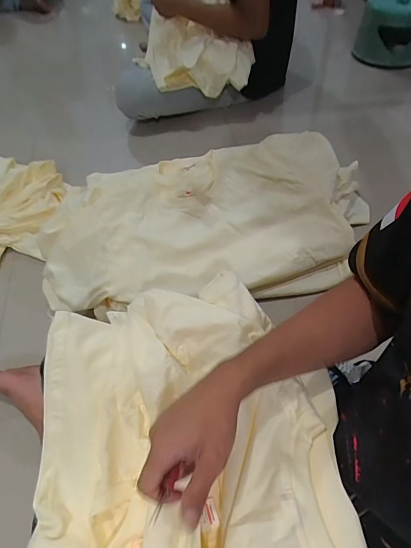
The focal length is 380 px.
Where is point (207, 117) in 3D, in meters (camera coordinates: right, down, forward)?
(0.005, -0.491, 1.181)

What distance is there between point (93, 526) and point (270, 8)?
3.938 feet

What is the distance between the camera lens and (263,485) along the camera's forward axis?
40.0cm

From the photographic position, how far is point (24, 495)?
566mm

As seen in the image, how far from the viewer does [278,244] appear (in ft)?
2.513

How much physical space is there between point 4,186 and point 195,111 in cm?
59.8

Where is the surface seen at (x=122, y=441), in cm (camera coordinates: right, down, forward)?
(-10.4, 20.9, 47.1)

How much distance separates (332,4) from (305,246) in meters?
1.393

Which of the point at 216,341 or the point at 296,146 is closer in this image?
the point at 216,341

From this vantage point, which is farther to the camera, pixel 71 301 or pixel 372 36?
pixel 372 36

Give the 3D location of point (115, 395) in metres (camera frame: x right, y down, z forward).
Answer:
(-0.116, 0.157, 0.488)

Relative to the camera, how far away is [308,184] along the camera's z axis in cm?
79.8

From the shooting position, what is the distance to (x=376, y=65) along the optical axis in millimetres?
1249

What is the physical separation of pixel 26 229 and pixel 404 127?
3.672 ft

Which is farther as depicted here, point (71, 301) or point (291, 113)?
point (291, 113)

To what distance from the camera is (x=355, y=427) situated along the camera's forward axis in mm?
404

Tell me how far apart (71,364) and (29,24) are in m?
2.108

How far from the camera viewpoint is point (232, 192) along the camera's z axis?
2.660 feet

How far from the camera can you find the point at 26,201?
892mm

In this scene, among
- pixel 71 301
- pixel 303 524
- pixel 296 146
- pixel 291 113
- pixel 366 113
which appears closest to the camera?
pixel 303 524

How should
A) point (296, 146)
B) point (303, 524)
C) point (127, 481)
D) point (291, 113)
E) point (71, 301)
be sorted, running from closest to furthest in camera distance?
point (303, 524) < point (127, 481) < point (71, 301) < point (296, 146) < point (291, 113)

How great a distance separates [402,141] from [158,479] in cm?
118.4

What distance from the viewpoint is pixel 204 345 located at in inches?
19.49
